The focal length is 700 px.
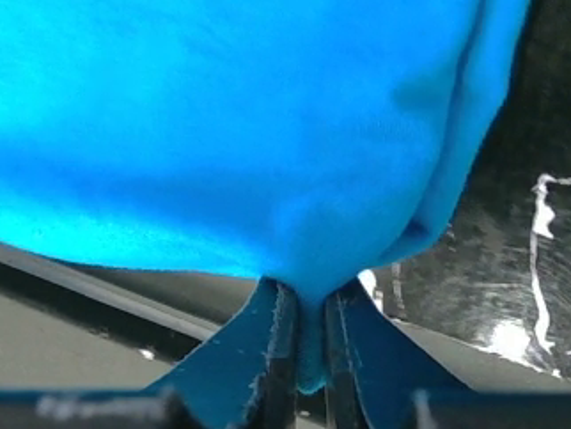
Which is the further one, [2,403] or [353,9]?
[353,9]

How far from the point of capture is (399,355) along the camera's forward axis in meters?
0.092

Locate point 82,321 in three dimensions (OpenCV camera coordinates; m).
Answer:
(-0.063, 0.033, 0.221)

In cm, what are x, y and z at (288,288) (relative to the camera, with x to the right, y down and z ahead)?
(0.1, 1.3, 12.7)

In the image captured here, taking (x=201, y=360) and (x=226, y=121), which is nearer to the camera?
(x=201, y=360)

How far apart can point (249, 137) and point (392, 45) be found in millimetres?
37

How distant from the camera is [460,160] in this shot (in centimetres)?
13.4

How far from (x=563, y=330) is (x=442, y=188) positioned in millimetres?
45

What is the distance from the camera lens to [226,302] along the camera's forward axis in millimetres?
194

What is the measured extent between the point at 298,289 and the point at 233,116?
0.128 ft

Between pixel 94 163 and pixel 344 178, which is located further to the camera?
pixel 94 163

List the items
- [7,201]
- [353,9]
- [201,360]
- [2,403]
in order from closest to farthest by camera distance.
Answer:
[2,403] < [201,360] < [353,9] < [7,201]

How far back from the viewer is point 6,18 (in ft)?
0.526

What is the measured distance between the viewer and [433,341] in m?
0.167

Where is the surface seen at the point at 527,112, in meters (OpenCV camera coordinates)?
(0.047, -0.020, 0.131)

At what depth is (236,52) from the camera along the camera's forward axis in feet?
0.461

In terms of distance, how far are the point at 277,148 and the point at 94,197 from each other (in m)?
0.051

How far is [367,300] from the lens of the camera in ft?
0.382

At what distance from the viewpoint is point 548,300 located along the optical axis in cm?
14.9

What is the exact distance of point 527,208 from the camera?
0.462ft

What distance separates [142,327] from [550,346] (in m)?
0.119

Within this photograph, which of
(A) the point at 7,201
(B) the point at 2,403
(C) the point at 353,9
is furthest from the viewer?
(A) the point at 7,201

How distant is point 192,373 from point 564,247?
3.49 inches
